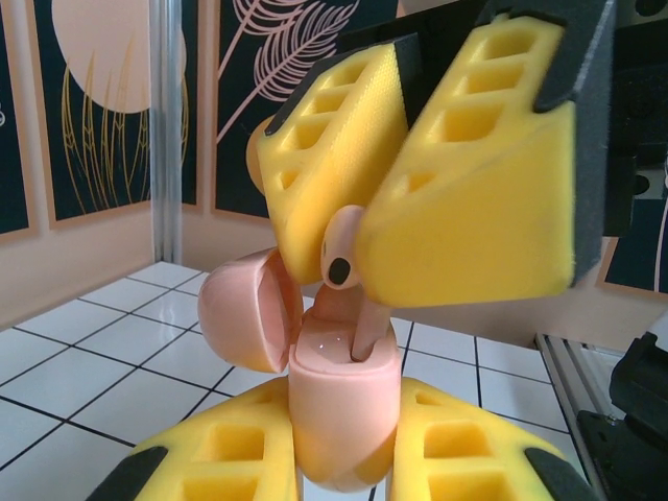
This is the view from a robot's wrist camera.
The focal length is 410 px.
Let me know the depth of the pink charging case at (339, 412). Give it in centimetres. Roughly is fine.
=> Maybe 7 cm.
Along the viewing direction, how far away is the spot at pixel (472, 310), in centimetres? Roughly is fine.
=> Somewhere near 72 cm.
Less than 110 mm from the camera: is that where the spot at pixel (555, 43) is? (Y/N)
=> Y.
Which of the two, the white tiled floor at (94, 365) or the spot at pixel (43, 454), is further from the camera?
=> That's the white tiled floor at (94, 365).
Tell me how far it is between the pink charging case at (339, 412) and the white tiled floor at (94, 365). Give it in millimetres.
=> Somewhere around 513 mm.
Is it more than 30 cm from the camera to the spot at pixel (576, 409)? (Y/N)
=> Y.
